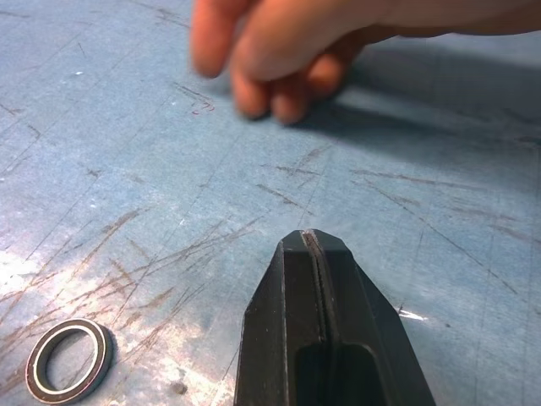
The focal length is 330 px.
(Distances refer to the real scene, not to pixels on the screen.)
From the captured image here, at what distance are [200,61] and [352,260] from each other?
0.321 feet

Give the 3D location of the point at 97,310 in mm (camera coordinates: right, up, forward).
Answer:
(-50, -33, 99)

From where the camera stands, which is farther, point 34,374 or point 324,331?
point 34,374

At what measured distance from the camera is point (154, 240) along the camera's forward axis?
11.0 centimetres

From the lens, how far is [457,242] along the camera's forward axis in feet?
0.35

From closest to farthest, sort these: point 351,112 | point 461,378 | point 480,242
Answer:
point 461,378 < point 480,242 < point 351,112

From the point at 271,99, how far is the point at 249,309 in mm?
88

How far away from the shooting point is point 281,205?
11.6cm

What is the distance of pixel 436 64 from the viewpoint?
0.15 metres

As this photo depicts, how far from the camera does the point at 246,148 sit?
129 millimetres

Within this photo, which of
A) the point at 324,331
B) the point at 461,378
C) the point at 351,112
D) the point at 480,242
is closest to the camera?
the point at 324,331

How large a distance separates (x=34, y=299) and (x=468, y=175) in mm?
153

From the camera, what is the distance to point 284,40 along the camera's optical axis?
0.09 meters

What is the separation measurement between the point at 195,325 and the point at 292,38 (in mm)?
86

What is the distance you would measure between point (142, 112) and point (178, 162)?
34 mm

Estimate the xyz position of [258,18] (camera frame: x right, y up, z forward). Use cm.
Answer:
(-0.2, 5.3, 9.5)

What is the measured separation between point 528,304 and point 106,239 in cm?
13.4

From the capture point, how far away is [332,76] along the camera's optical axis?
13.0 centimetres

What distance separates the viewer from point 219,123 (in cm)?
13.7

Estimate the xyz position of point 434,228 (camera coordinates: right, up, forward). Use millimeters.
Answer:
(57, -9, 111)

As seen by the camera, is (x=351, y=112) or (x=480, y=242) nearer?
(x=480, y=242)

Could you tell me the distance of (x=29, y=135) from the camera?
137 millimetres

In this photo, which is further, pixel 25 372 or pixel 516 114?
pixel 516 114
